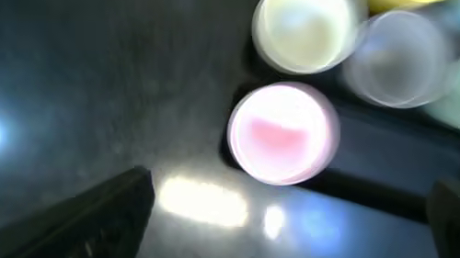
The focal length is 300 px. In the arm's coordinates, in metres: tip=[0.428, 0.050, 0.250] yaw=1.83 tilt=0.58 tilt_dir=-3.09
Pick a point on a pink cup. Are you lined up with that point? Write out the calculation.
Pink cup: pixel (281, 132)
Going straight down, the gripper lands at: (262, 159)
Offset right in the image ≈ 0.016 m
Offset up in the image ≈ 0.023 m
Image right, in the arm's axes = (cos(yaw), sin(yaw)) = (cos(1.83), sin(1.83)) = (-0.256, 0.967)
Image up, in the arm's axes = (-sin(yaw), cos(yaw)) = (-0.967, -0.256)
Move = offset right * image right + offset up * image up = 0.016 * (-0.256, 0.967) + 0.023 * (-0.967, -0.256) = (-0.026, 0.010) m
Goal = tip + move = (0.428, 0.050) + (-0.026, 0.010) = (0.402, 0.060) m
Length of the move = sqrt((-0.026)^2 + 0.010^2) = 0.028 m
Lined up (within 0.02 m)? 0.028 >= 0.02, so no
